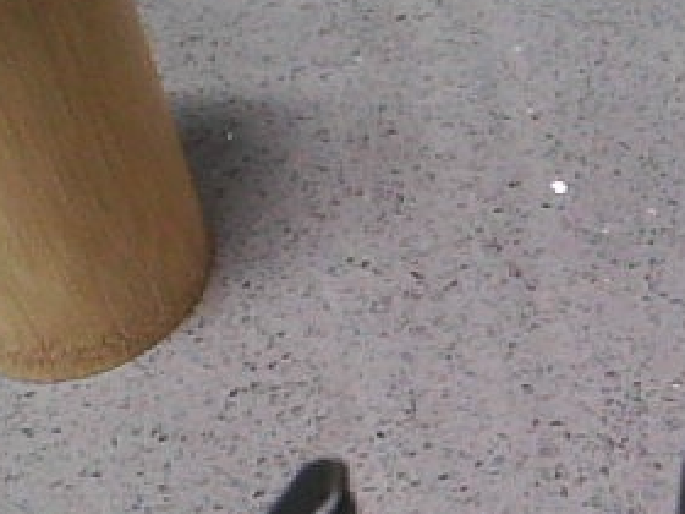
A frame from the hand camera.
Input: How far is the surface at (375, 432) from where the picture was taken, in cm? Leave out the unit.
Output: 33.4
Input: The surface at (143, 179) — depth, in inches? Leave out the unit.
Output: 12.9
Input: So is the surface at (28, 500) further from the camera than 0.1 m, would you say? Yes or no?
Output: yes
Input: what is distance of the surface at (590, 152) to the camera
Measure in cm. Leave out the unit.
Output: 39.6
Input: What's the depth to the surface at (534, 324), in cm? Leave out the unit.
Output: 35.1
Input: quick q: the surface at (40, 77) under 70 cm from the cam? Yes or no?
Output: yes
